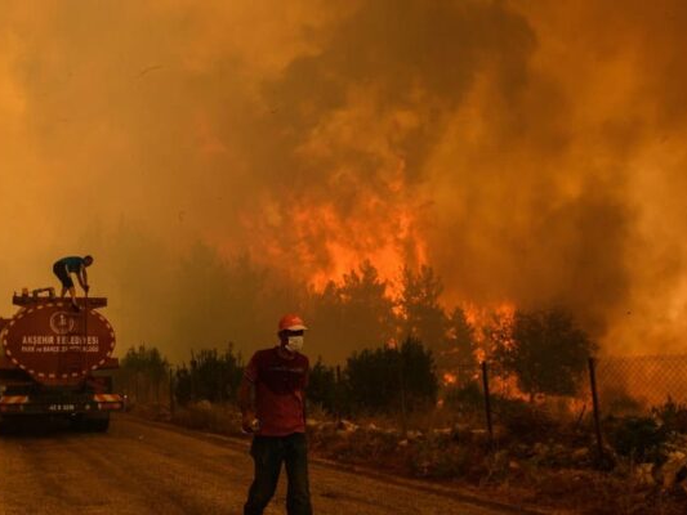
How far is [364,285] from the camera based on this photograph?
254 feet

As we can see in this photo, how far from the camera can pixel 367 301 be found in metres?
76.9

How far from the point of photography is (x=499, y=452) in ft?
38.0

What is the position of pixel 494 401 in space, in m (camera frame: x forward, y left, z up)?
(17.63, -3.59, -3.43)

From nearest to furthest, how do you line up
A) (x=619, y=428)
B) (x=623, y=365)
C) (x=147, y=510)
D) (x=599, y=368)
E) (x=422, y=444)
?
(x=147, y=510) → (x=619, y=428) → (x=422, y=444) → (x=623, y=365) → (x=599, y=368)

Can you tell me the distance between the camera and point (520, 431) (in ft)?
43.3

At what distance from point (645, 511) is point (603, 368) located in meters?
46.3

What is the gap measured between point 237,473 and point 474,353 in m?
50.6

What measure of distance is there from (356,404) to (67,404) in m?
8.99

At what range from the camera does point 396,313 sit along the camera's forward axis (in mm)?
71552

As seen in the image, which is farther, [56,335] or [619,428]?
[56,335]

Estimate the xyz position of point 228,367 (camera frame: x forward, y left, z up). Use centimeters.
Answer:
(2740, 422, -406)

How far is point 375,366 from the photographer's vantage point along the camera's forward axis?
76.3 feet

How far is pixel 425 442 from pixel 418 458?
1126mm

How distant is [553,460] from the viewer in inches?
447

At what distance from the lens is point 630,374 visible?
37025 millimetres

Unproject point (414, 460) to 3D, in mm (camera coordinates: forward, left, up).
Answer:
(12365, -1184, -3389)

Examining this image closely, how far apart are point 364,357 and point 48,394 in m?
10.1

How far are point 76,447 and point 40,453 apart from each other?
3.63 ft

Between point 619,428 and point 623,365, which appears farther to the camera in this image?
point 623,365

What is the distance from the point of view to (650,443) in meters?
10.3

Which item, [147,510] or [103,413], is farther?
[103,413]

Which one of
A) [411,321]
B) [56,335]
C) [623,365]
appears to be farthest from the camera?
[411,321]
